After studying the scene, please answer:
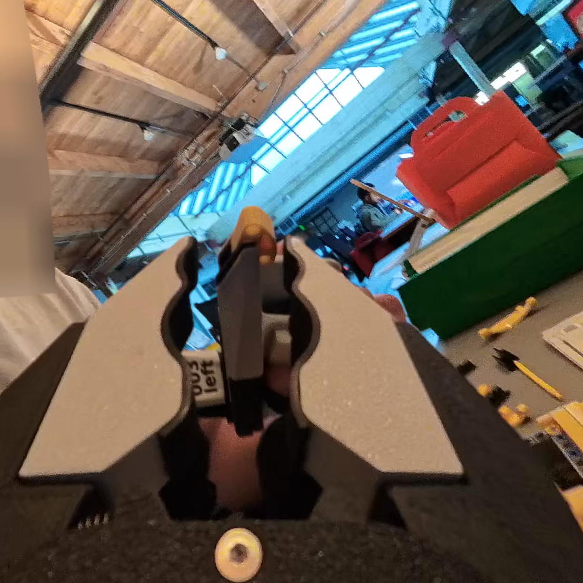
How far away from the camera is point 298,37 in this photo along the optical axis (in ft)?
16.08

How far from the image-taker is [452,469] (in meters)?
0.07

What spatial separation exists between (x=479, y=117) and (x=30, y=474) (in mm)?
1162

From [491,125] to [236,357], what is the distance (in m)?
1.08

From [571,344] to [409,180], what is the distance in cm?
80.4

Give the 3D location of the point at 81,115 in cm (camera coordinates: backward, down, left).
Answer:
(-374.2, -179.6, 216.2)

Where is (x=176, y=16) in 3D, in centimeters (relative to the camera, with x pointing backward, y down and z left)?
(-344.2, -252.0, 108.0)

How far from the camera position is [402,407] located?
3.02 inches

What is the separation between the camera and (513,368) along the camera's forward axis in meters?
0.42

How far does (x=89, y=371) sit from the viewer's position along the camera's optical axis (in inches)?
3.03

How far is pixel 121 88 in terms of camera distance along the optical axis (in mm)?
3778

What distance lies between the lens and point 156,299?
0.10 m

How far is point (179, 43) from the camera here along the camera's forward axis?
3840 millimetres

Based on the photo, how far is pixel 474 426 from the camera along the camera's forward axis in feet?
0.24

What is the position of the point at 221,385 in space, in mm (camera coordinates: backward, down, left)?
(-265, 63, 50)
